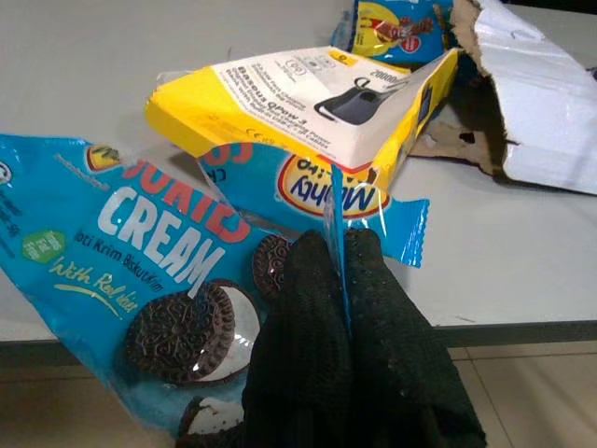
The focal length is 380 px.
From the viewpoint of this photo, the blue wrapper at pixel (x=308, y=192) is 15.1 centimetres away.
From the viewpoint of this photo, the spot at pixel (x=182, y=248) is 14.6 centimetres away.
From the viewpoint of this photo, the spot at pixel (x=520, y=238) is 19.5 centimetres away.
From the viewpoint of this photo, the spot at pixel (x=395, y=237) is 13.3 centimetres away.
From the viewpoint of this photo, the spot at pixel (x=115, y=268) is 13.9 centimetres away.
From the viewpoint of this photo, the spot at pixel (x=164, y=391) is 11.6 centimetres away.
